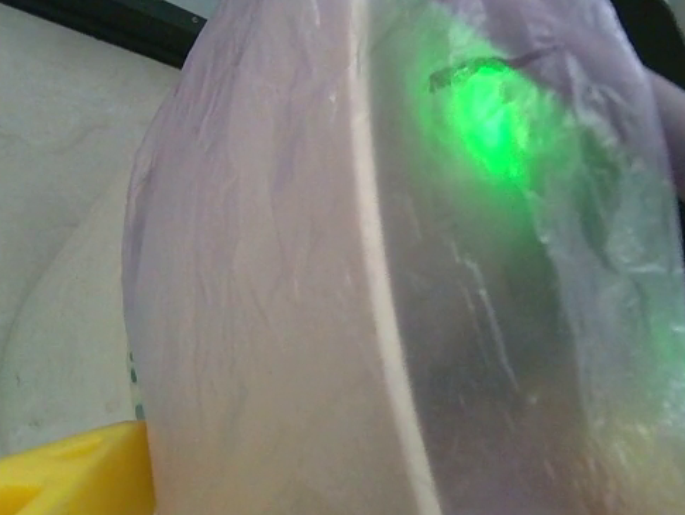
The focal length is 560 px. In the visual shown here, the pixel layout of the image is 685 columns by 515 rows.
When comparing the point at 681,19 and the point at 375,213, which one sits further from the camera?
the point at 681,19

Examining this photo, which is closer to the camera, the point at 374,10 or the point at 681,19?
the point at 374,10

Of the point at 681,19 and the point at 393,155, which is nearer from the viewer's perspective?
the point at 393,155

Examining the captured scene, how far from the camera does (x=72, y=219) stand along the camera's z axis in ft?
1.062

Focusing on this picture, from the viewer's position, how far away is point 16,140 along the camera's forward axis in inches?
12.38

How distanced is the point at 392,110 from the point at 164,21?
35.1 cm

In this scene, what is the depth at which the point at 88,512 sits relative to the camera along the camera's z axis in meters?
0.073

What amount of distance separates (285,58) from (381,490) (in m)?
0.046

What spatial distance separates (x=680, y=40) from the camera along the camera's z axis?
0.354ft

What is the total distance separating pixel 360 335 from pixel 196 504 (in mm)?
40

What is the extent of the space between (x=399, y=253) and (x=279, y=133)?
0.021 metres

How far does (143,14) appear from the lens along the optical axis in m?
0.346

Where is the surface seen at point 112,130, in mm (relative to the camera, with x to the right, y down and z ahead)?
(-147, -81, 353)

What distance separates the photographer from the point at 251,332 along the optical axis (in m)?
0.062

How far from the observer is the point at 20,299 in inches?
11.68

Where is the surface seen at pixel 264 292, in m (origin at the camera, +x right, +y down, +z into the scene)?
(-0.008, 0.004, 0.061)

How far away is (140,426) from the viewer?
89 mm

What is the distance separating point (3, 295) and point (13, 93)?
119mm

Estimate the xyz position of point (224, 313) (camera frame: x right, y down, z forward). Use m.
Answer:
(-0.014, 0.007, 0.066)

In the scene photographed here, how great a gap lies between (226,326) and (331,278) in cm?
1.8

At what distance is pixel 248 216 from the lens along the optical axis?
63 millimetres
